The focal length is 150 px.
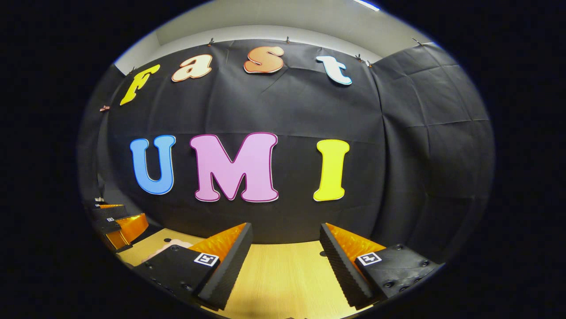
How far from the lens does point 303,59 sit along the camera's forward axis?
0.57 metres

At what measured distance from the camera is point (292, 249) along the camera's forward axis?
611mm

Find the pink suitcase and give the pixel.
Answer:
(181, 243)

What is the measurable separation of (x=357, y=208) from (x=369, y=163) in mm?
282

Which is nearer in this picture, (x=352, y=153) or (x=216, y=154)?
(x=216, y=154)

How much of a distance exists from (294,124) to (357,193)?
50.0cm

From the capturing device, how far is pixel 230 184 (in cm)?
53.2

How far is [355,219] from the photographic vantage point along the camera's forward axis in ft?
2.15

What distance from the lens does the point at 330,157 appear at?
0.60 metres

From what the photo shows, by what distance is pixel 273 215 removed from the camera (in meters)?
0.58

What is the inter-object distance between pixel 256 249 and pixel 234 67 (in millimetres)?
1059

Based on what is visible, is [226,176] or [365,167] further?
[365,167]

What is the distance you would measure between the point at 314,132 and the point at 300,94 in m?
0.21

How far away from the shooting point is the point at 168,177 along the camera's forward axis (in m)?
0.48

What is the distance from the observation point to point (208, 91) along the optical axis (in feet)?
1.61

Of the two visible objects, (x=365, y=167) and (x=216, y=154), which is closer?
(x=216, y=154)

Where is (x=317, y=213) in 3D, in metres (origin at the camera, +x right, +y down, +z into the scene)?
(0.160, 0.268, 0.614)

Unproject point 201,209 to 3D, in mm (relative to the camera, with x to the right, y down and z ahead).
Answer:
(-376, 236, 533)
